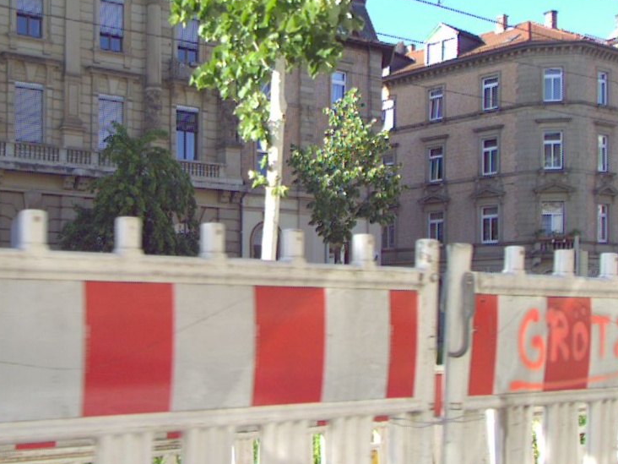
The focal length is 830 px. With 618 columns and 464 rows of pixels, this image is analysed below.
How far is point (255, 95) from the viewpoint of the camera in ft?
18.9

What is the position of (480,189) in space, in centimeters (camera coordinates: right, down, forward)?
(968, -225, 5170)

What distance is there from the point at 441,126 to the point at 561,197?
8.14 meters

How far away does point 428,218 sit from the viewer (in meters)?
54.9

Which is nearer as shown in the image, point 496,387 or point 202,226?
point 496,387

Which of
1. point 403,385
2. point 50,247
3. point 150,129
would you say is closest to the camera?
point 403,385

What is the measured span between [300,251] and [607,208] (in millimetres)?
22991

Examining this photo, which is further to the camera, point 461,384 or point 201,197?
point 201,197

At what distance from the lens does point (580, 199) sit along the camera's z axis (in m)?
50.6

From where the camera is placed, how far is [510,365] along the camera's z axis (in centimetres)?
233

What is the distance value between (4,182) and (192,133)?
28.4 ft

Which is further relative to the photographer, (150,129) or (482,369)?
(150,129)

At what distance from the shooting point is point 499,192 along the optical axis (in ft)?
167

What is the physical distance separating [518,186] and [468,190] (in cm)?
289

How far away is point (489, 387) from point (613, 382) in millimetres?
641

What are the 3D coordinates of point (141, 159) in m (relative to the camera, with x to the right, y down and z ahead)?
(-5.52, -2.32, 27.05)

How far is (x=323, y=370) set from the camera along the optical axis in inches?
76.0

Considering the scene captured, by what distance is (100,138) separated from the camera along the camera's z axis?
102 feet

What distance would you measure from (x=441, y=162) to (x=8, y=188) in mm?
31216

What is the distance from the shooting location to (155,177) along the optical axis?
26.5 metres

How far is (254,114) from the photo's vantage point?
5.77 metres

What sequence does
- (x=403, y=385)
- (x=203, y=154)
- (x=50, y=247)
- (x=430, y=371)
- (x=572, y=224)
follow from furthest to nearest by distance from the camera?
(x=572, y=224)
(x=203, y=154)
(x=50, y=247)
(x=430, y=371)
(x=403, y=385)

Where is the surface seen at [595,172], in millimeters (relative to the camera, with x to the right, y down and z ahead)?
(15764, -3068, 51576)
